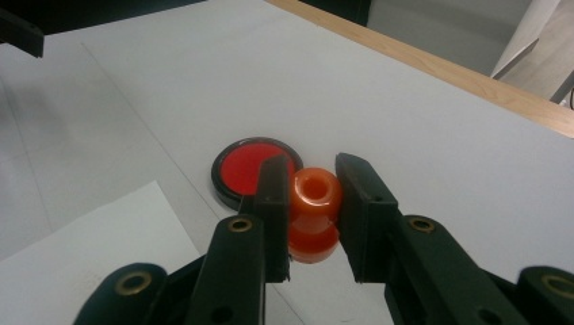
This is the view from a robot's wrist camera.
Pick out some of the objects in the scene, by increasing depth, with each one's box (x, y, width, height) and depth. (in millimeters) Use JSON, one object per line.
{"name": "white paper sheet", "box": [0, 183, 199, 142], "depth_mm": 172}
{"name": "red and black disc", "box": [211, 137, 92, 73], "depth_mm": 219}

